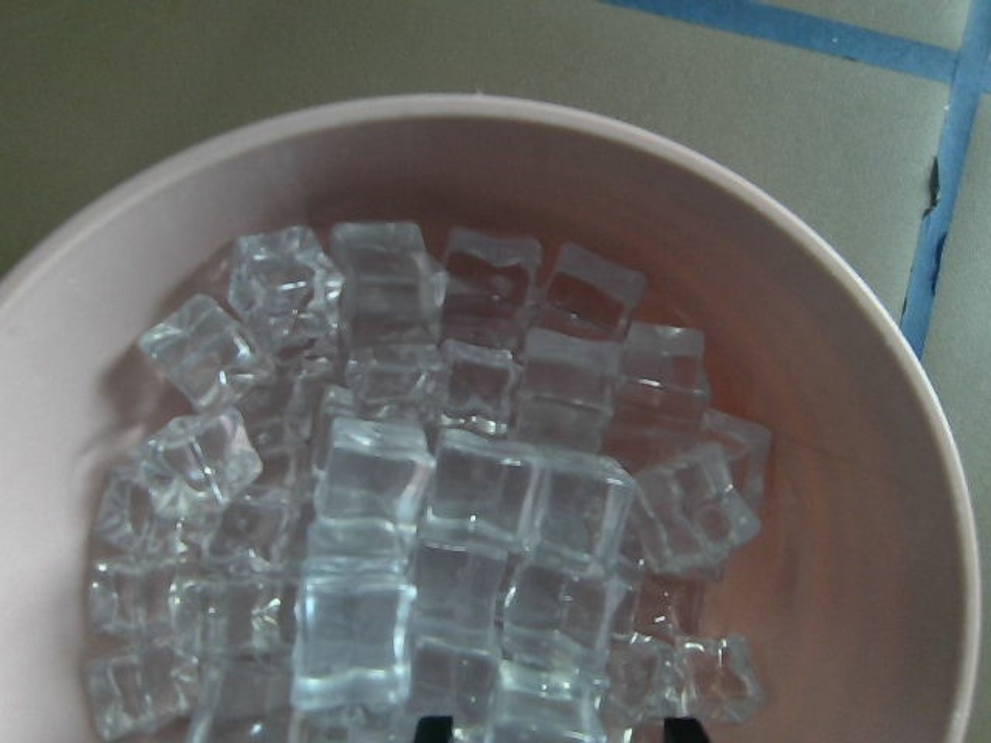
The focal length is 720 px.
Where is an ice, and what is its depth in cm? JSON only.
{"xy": [202, 347], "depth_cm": 15.8}
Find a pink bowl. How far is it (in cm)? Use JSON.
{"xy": [852, 596], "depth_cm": 16.5}
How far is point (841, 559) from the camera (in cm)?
16.7
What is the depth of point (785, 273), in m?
0.14
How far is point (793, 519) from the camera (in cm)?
18.1
